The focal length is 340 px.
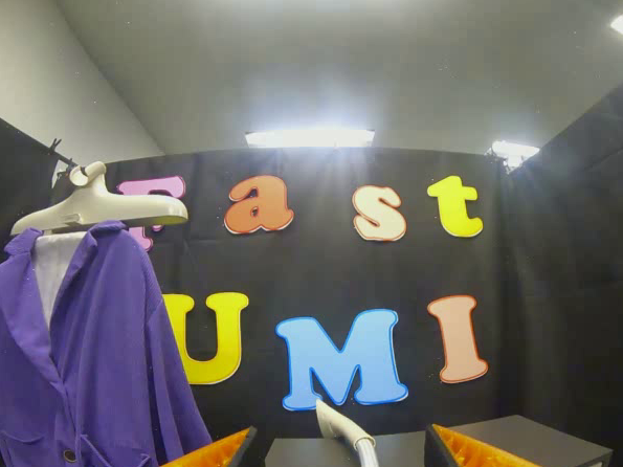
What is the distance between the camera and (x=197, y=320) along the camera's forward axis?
0.947 metres

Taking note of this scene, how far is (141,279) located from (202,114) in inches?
117.32

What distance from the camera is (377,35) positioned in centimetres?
197.0

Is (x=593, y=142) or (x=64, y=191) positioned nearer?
(x=593, y=142)

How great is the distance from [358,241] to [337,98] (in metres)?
2.191

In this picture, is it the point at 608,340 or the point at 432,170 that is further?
the point at 432,170

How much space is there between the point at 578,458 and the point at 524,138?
3.534 meters

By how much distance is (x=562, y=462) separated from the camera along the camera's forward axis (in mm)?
273

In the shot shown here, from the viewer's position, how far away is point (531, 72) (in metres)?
2.013

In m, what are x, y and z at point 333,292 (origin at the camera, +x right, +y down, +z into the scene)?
(0.063, 0.194, 0.972)

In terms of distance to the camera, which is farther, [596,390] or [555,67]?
[555,67]

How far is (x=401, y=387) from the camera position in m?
0.820

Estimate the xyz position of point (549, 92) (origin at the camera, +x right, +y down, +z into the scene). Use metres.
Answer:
(1.920, -1.488, 2.166)

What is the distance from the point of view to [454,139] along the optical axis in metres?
3.159

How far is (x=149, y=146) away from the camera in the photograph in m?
3.182

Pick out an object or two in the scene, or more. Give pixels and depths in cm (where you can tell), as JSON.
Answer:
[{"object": "purple jacket", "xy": [88, 368], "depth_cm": 34.1}, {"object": "pale hanger", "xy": [96, 208]}]

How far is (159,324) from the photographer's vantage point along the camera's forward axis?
0.410m

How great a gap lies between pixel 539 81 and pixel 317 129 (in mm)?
2117
